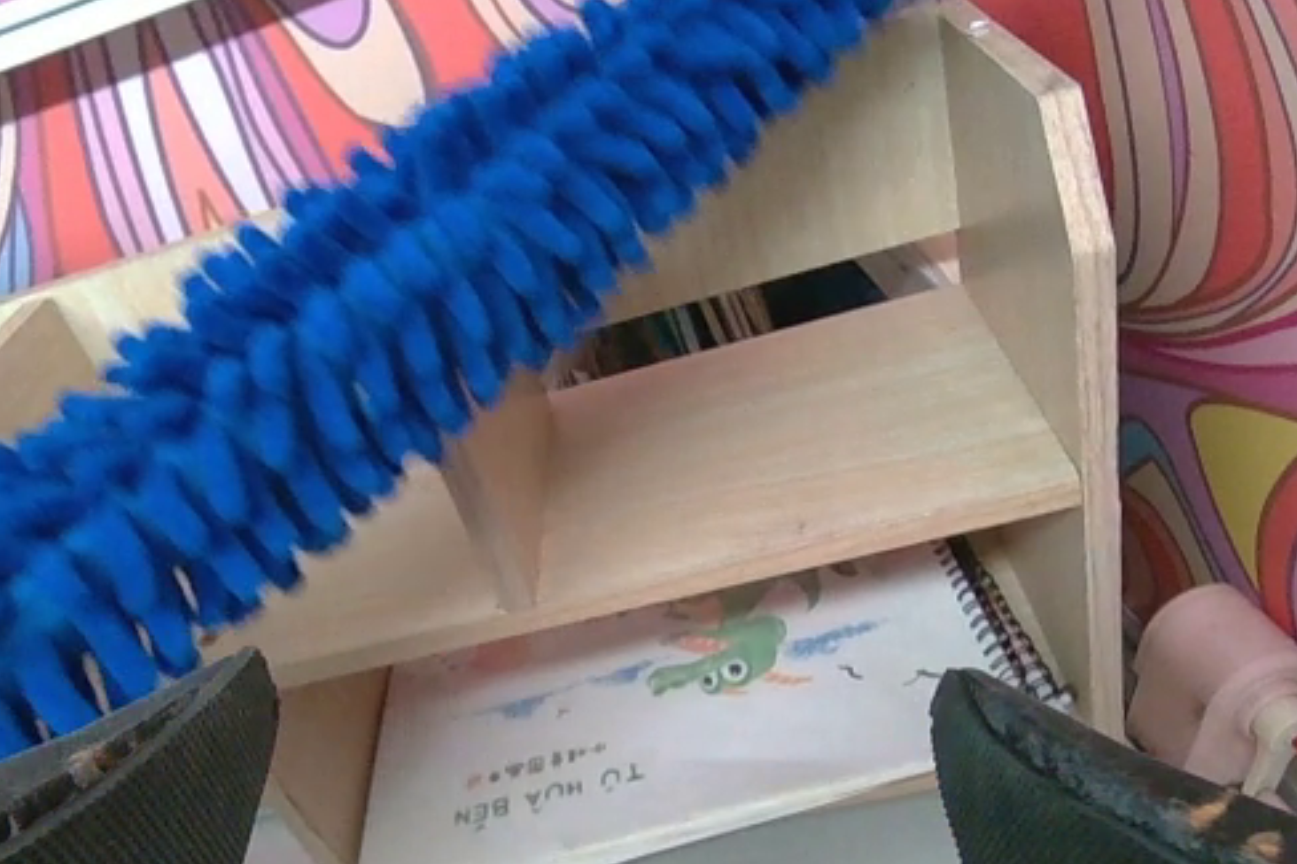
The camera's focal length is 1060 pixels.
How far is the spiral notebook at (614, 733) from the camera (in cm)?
45.9
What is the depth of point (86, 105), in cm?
65.0
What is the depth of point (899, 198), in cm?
40.5
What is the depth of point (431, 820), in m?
0.45
